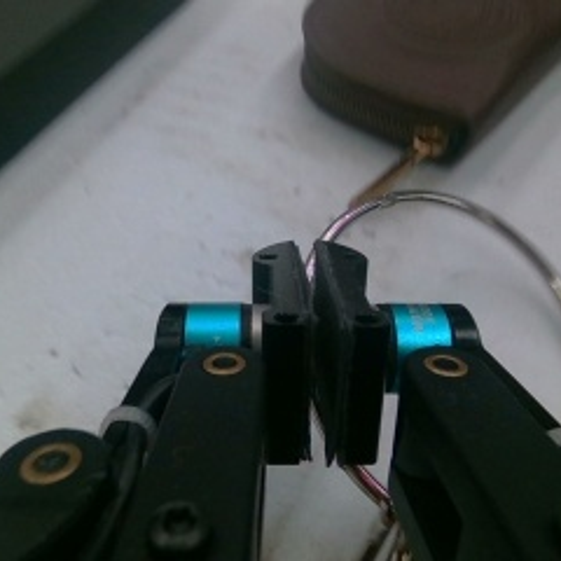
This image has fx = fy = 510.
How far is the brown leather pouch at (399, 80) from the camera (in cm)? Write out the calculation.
Physical size: about 8.4 cm
Edge pixels: (302, 80), (536, 80)
Size in the image = 536 - 302 = 234 px
Distance = focal length * physical size / size in the image = 510 * 8.4 / 234 = 18.3 cm
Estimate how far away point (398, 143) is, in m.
0.181
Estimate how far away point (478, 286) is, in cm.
15.4
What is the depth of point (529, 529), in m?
0.046
